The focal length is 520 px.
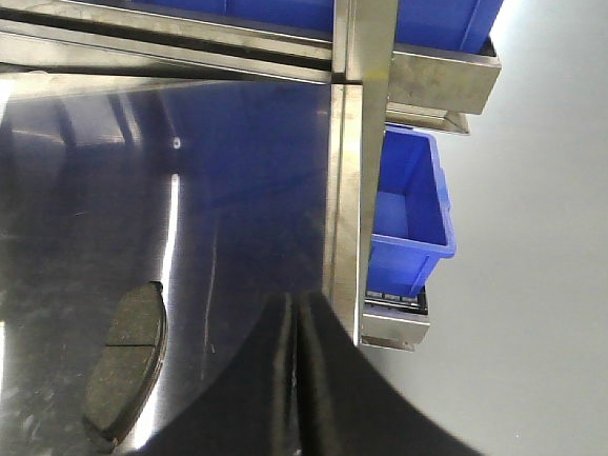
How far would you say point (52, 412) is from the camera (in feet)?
1.052

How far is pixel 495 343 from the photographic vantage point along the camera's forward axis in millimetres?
1292

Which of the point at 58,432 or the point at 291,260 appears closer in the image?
the point at 58,432

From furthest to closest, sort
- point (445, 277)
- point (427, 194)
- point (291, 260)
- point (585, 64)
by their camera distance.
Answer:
point (585, 64) → point (445, 277) → point (427, 194) → point (291, 260)

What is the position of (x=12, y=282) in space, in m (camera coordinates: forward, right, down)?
(0.388, -0.216, 0.040)

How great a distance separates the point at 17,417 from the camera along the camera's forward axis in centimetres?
31.8

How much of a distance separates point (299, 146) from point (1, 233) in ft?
0.878

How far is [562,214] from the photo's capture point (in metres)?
1.638

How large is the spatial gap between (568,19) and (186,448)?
2954 mm

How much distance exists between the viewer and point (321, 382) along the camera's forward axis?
0.082 meters

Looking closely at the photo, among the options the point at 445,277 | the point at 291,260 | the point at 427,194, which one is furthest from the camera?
the point at 445,277

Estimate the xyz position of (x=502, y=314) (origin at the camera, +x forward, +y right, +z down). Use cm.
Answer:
(135.6, 50.3, 21.8)

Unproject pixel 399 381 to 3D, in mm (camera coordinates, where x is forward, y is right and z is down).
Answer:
(1207, 215, 347)

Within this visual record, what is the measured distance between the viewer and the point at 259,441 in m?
0.065

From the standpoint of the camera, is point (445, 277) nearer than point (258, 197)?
No

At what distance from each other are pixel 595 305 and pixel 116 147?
1.335m

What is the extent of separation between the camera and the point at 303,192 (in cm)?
45.9

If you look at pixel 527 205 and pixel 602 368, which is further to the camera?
pixel 527 205

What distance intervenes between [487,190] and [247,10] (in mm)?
1245

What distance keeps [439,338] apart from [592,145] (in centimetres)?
107.0

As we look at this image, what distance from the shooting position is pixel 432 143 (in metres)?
1.301

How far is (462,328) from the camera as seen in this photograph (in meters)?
1.311

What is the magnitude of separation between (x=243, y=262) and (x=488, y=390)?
3.237 ft
